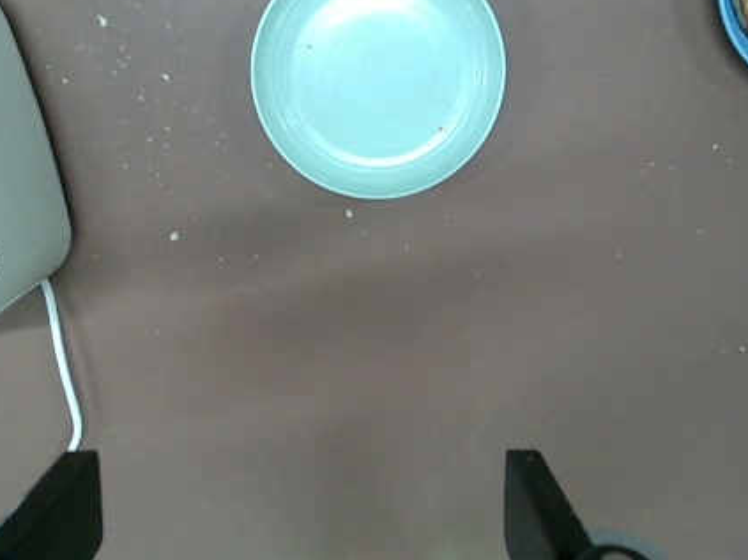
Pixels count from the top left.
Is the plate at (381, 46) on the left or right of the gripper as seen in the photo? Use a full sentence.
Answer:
To center on the plate at (381, 46), the arm must translate right.
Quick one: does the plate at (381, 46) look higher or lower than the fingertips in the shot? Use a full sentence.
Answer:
The plate at (381, 46) is higher in the shot.
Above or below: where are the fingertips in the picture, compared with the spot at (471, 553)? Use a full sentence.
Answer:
In the picture, the fingertips are above the spot at (471, 553).
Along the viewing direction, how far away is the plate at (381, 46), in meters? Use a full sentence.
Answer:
From where the picture was taken, the plate at (381, 46) is about 0.546 meters away.
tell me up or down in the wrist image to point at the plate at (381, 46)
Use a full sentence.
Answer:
To be aimed dead at the plate at (381, 46), I should move in my camera view up.
